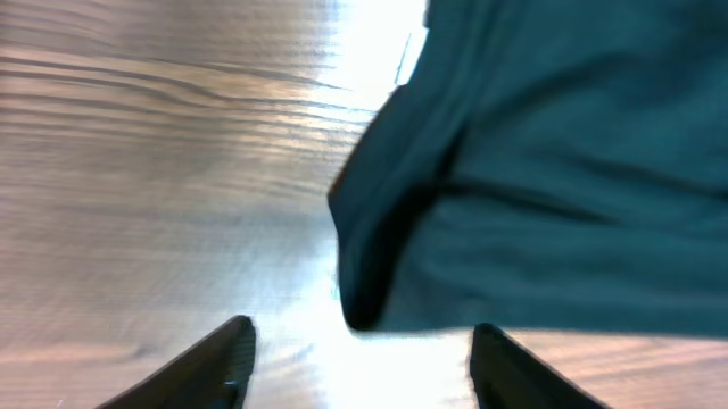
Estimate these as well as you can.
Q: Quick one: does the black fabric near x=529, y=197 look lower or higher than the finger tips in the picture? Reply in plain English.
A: The black fabric near x=529, y=197 is higher in the picture.
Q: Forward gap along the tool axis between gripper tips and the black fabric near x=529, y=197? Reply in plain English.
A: The axial distance from the jaws to the black fabric near x=529, y=197 is 12.4 centimetres.
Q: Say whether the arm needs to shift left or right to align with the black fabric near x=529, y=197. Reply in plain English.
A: With the gripper as reference, the black fabric near x=529, y=197 sits to the right.
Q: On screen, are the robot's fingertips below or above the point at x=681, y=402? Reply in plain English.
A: In the image, the robot's fingertips are above the point at x=681, y=402.
